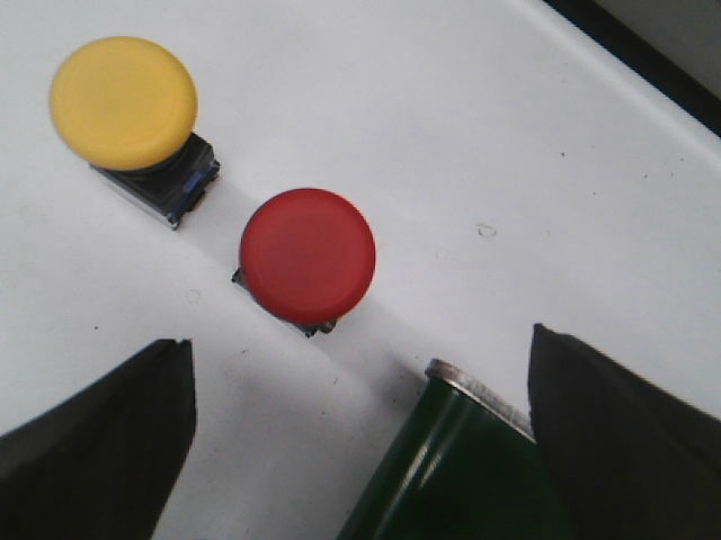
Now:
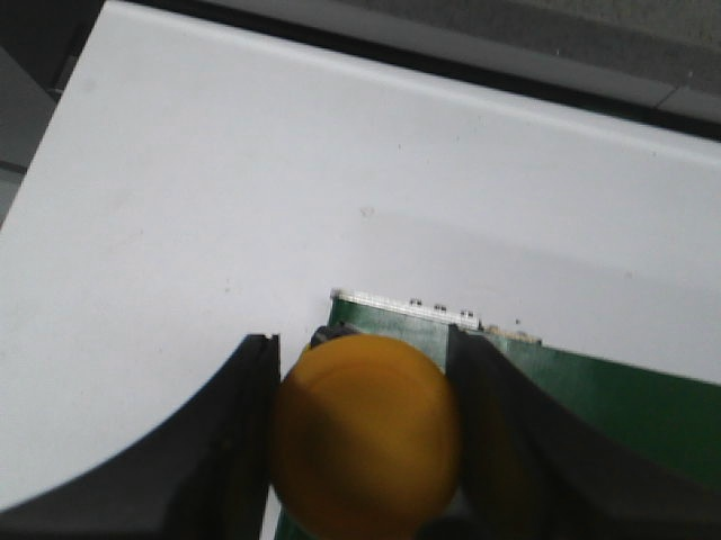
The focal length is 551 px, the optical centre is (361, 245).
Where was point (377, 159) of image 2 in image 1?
[523, 163]
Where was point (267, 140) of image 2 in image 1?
[381, 69]
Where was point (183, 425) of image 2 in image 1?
on the gripper
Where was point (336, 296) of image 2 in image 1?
[446, 371]
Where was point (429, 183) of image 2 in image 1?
[582, 228]
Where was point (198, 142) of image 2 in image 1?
[281, 28]
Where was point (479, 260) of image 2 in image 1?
hidden
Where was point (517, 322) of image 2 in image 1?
hidden
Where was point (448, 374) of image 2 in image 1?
on the gripper
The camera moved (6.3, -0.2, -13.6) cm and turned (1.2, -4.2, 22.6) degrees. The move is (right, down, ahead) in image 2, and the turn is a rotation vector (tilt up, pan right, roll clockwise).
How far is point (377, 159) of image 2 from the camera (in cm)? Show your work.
Same point in image 1: (523, 163)
Lens distortion: small
With the camera's turn undone = (523, 163) rotated by (-1.2, 4.2, -22.6) degrees = (523, 108)
Disparity in x = 523 − 377 = 146 px
Pixels from centre = 523 − 361 = 162 px
Depth = (focal length × move right − pixels from centre × move ahead) / disparity = (551 × 6.3 − 162 × (-13.6)) / 146 = (3471.3 − (-2203.2)) / 146 = 5674.5 / 146 = 38.9 cm
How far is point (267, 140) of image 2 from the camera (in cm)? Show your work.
Same point in image 1: (381, 69)
Lens distortion: small
With the camera's turn undone = (381, 69) rotated by (-1.2, 4.2, -22.6) degrees = (354, 79)
Disparity in x = 354 − 267 = 87 px
Pixels from centre = 354 − 361 = -7 px
Depth = (focal length × move right − pixels from centre × move ahead) / disparity = (551 × 6.3 − (-7) × (-13.6)) / 87 = (3471.3 − 95.2) / 87 = 3376.1 / 87 = 38.8 cm
